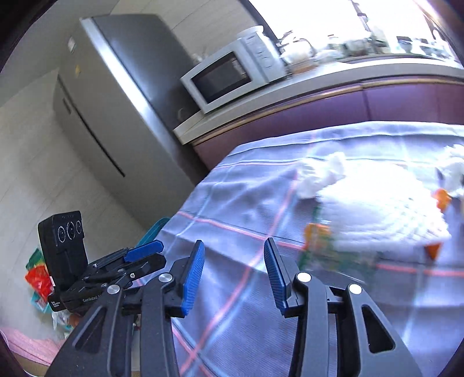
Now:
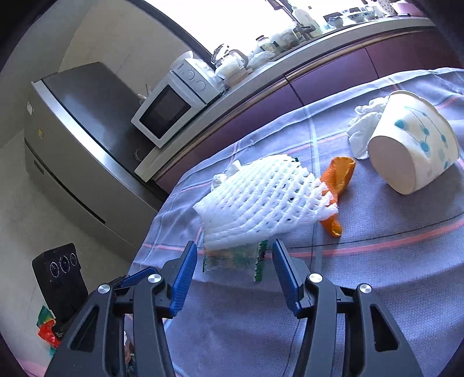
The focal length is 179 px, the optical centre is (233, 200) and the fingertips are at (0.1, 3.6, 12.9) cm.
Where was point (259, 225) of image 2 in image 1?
[403, 235]
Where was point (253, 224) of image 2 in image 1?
[396, 232]
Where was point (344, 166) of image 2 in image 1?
[445, 198]
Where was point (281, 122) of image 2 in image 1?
[370, 128]
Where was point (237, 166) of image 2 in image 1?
[339, 159]
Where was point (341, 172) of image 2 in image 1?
[444, 203]
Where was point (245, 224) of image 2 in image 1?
[388, 230]
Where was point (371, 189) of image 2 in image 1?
[455, 224]
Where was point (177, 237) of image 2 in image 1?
[238, 216]
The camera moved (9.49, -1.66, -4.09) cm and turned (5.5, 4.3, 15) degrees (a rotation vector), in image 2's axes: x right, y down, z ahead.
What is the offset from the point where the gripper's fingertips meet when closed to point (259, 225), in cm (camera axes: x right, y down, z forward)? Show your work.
In image 1: (403, 235)
Lens distortion: too large to triangulate
Depth by eye ≈ 13.0 cm
Right of the camera = (x - centre x) * depth / focal length = (259 - 233) * 13.0 / 179 = 1.9 cm
Down from the camera = (y - centre y) * depth / focal length = (225 - 200) * 13.0 / 179 = 1.8 cm
From the fingertips = (right, down, depth) - fingertips = (1.9, 1.8, 13.0) - (0.1, 3.6, 12.9) = (1.8, -1.8, 0.1) cm
Is that point where the fingertips would close? maybe
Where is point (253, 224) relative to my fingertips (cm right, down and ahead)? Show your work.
In image 1: (396, 232)
Lens distortion: too large to triangulate
Depth by eye ≈ 13.2 cm
Right of the camera = (x - centre x) * depth / focal length = (253 - 233) * 13.2 / 179 = 1.5 cm
Down from the camera = (y - centre y) * depth / focal length = (224 - 200) * 13.2 / 179 = 1.8 cm
From the fingertips = (right, down, depth) - fingertips = (1.5, 1.8, 13.2) - (0.1, 3.6, 12.9) = (1.4, -1.8, 0.3) cm
Is that point where the fingertips would close? maybe
